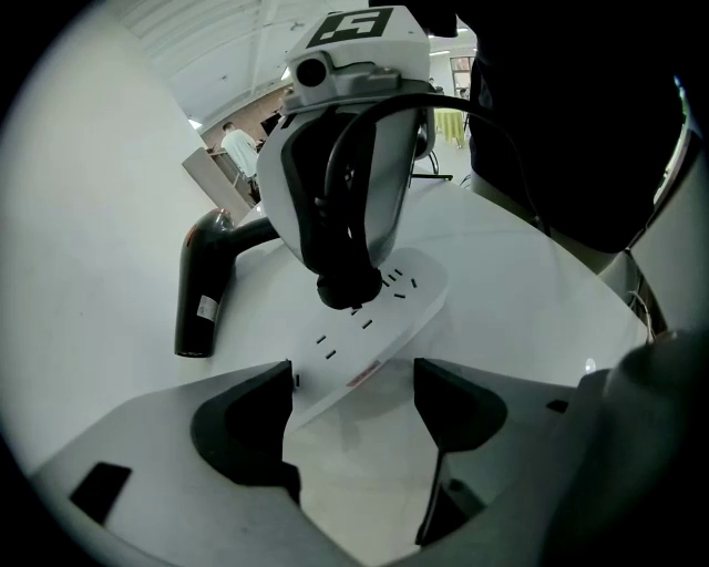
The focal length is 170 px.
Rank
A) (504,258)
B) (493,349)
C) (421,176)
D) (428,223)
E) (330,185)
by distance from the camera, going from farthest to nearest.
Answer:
1. (421,176)
2. (428,223)
3. (504,258)
4. (493,349)
5. (330,185)

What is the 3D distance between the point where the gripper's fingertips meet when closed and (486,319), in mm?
101

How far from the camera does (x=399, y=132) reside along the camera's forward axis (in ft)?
0.245

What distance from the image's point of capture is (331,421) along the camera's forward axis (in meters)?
0.105

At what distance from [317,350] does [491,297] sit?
5.76 inches

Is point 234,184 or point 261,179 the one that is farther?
point 234,184

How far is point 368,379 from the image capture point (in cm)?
11.6

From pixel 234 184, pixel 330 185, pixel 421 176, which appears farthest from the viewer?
pixel 234 184

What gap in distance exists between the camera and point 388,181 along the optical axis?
74 mm

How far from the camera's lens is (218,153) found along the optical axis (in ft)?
2.554

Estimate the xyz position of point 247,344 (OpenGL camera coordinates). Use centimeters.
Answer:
(-11.9, -7.3, -16.1)

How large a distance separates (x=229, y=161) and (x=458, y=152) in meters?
2.888

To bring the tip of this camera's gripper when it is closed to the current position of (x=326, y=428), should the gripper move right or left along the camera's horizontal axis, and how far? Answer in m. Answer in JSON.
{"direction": "left", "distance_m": 0.030}

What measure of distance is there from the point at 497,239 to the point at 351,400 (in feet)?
0.686

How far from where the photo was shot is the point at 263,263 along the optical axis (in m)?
0.230

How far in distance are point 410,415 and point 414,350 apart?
0.048 meters

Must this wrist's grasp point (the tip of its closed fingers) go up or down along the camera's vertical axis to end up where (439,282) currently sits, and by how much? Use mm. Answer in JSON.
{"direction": "up", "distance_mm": 51}

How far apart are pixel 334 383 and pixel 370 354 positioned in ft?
0.096

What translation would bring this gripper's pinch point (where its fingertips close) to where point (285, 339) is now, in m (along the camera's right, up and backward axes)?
(-0.076, -0.005, -0.042)

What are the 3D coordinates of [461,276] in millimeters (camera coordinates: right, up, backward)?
(98, 3, -138)

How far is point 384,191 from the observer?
0.243 feet

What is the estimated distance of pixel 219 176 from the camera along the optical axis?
651mm

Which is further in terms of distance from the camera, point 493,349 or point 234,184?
point 234,184

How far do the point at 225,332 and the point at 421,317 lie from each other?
22.8cm

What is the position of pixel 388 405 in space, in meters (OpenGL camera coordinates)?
(0.024, -0.091, -0.102)

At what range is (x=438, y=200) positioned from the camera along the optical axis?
0.201 meters

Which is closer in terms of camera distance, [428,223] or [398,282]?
[398,282]
